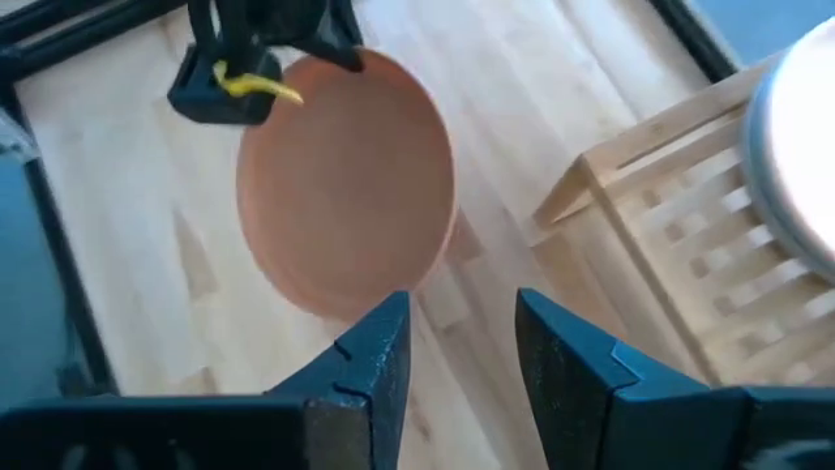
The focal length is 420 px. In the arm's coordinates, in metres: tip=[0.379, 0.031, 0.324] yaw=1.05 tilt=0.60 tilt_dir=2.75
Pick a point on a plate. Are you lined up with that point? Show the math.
Plate: at (346, 183)
Where the gripper would land if lowered vertically: (465, 329)
Error right in the picture: about -0.082 m
Error up in the picture: about 0.098 m
Picture right, in the arm's axes = (cos(yaw), sin(yaw)) = (cos(1.05), sin(1.05)) = (0.498, 0.867)
Picture up, in the arm's axes = (-sin(yaw), cos(yaw)) = (-0.867, 0.498)
Move = error right * picture right + error up * picture up = -0.082 * (0.498, 0.867) + 0.098 * (-0.867, 0.498) = (-0.126, -0.022) m
New position = tip + move = (0.379, 0.031) + (-0.126, -0.022) = (0.253, 0.009) m
Length of the move = sqrt((-0.126)^2 + (-0.022)^2) = 0.128 m
Lined up (within 0.02 m)? 0.128 >= 0.02, so no
